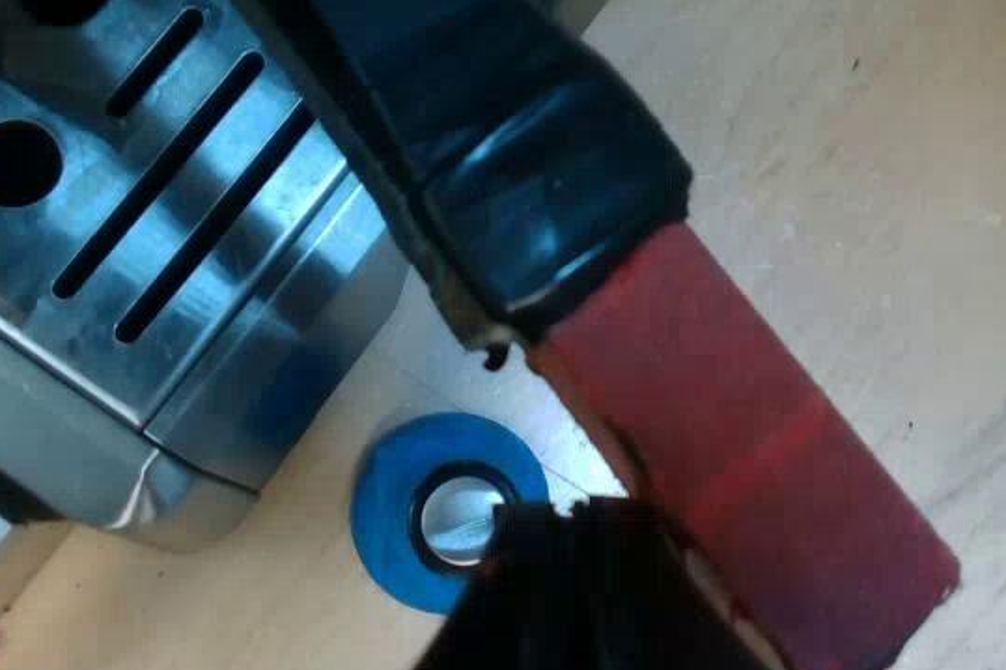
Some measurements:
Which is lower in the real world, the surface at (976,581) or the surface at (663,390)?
the surface at (976,581)
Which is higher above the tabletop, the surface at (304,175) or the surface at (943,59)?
the surface at (304,175)
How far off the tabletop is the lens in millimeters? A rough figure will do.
297 mm
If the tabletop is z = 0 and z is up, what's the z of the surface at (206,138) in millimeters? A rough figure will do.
57 mm
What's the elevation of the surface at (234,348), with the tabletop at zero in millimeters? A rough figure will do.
55 mm
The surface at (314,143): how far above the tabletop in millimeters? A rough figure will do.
57 mm
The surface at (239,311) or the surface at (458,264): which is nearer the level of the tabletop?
the surface at (239,311)
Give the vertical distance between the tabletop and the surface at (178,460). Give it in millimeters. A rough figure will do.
54 mm
